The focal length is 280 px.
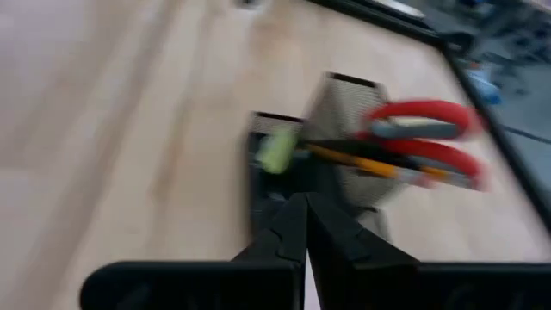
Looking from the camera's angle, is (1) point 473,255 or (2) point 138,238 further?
(1) point 473,255

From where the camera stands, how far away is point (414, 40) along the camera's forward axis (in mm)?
608

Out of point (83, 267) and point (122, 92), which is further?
point (122, 92)

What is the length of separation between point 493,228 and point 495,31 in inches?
118.74

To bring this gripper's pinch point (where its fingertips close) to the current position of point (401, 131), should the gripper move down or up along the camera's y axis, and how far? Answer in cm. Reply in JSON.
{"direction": "up", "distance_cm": 3.4}

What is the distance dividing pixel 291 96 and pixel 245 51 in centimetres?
9.4

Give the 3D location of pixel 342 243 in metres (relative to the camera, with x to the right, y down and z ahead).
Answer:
(0.015, 0.020, 0.065)

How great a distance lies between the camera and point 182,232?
225 millimetres

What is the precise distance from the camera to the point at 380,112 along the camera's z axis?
16.7cm

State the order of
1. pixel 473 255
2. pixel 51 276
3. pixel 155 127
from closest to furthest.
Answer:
pixel 51 276, pixel 155 127, pixel 473 255

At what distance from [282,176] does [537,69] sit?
3460 mm

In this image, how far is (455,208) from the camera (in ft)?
1.131

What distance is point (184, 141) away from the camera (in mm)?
273

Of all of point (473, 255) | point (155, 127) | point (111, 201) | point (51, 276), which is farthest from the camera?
point (473, 255)

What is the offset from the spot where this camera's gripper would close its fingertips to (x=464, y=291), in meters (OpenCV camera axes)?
(0.013, -0.002, -0.075)

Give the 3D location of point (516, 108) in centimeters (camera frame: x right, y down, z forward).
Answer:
(199.3, -40.0, 229.6)

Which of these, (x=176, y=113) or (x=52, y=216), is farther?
(x=176, y=113)

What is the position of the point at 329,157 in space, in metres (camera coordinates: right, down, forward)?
(0.041, 0.001, 0.219)

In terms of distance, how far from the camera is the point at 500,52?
260.0 centimetres

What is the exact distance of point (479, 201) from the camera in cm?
36.9

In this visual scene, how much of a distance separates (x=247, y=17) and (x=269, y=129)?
25.2 centimetres

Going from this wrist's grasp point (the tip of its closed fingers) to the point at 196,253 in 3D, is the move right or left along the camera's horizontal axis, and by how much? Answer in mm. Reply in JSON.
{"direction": "left", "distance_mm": 74}

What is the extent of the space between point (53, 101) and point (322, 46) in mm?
375

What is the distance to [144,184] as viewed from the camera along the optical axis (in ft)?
0.776

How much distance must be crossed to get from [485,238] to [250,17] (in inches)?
17.55

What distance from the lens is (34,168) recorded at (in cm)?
21.5

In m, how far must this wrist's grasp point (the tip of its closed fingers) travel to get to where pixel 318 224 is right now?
0.030
